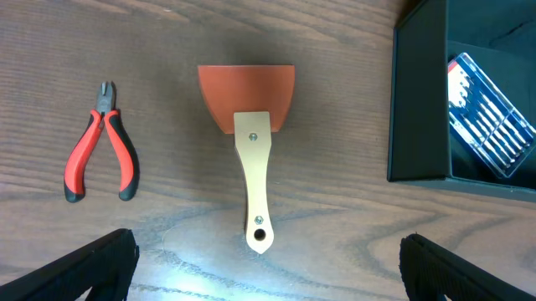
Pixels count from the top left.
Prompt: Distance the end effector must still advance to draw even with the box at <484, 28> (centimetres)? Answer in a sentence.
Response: The remaining forward travel before the fingers are even with the box at <484, 28> is 25.1cm.

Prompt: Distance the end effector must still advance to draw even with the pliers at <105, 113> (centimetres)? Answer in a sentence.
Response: The remaining forward travel before the fingers are even with the pliers at <105, 113> is 16.2cm.

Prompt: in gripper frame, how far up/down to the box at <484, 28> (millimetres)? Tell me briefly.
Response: Shift 63mm up.

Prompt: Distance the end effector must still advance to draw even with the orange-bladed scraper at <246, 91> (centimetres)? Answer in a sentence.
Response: The remaining forward travel before the fingers are even with the orange-bladed scraper at <246, 91> is 19.3cm.

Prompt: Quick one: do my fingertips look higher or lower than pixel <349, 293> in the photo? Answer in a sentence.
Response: The fingertips are higher in the photo.

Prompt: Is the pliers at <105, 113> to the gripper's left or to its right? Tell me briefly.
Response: Measured against the claw, the pliers at <105, 113> lies left.

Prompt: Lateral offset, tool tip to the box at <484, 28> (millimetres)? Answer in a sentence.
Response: The lateral shift required before the jaws line up with the box at <484, 28> is 233mm to the right.

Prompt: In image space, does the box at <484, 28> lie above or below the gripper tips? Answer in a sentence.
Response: The box at <484, 28> appears above the gripper tips in the 2D image.

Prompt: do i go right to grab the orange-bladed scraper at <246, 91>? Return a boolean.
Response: False

